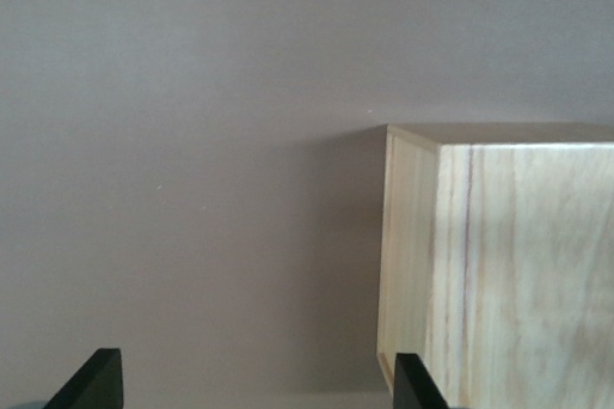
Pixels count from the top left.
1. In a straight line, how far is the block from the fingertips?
369 mm.
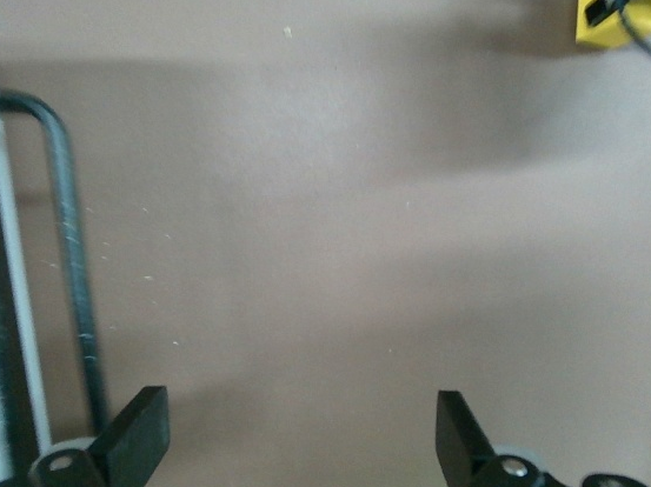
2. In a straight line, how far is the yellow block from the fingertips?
436 mm.
